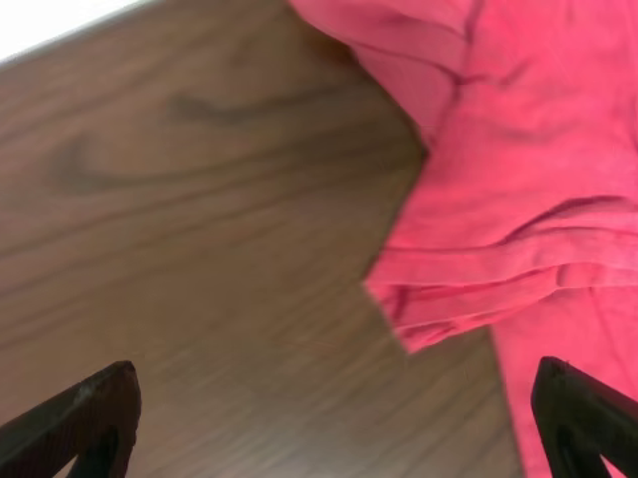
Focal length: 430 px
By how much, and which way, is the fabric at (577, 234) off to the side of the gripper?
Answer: Right 13 cm
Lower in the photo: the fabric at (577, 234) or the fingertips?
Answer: The fingertips
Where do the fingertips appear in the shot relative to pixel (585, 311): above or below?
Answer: Below
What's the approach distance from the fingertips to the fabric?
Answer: 13 cm
